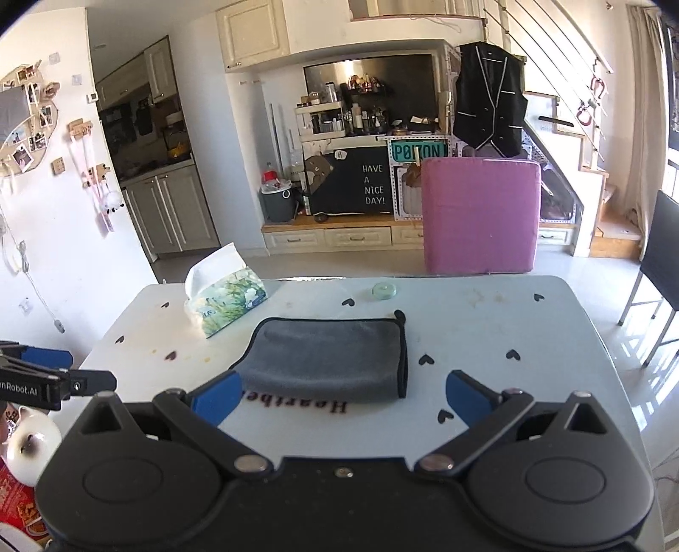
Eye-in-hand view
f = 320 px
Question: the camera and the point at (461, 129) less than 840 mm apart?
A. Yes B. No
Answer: B

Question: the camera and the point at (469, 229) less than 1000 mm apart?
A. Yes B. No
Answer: B

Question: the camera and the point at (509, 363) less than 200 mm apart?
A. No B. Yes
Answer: A

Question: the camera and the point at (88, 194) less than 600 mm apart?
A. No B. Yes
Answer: A

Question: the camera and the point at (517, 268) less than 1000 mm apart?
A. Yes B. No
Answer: B

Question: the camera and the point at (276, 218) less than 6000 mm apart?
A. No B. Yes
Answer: B

